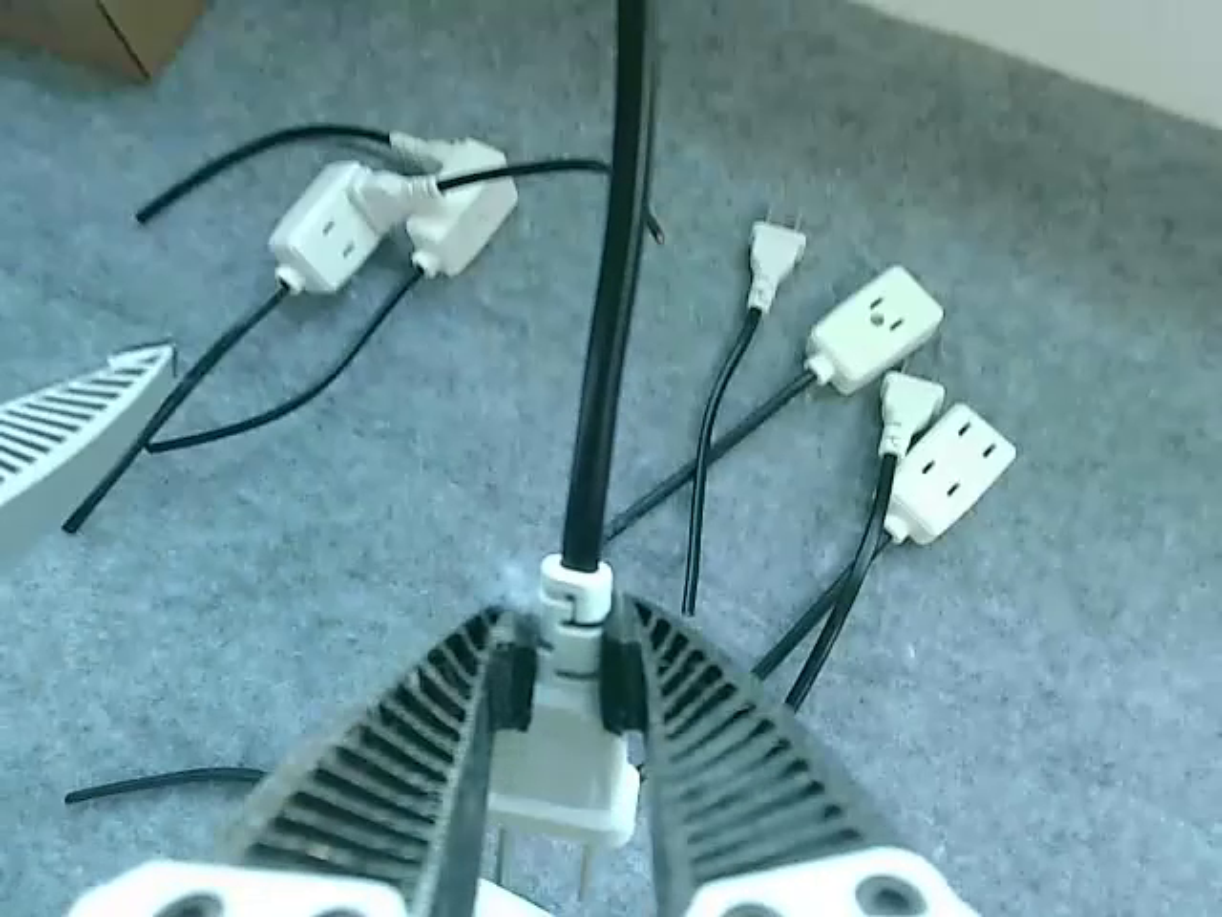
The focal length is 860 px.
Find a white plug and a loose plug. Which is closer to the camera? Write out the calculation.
White plug: pixel (564, 774), depth ≈ 12.8 cm
Loose plug: pixel (774, 255), depth ≈ 35.7 cm
Depths: 12.8 < 35.7
Closer: white plug
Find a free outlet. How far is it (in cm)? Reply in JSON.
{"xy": [877, 321], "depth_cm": 33.9}
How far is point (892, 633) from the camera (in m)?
0.317
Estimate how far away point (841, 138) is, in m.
0.390
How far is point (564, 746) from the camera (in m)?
0.127
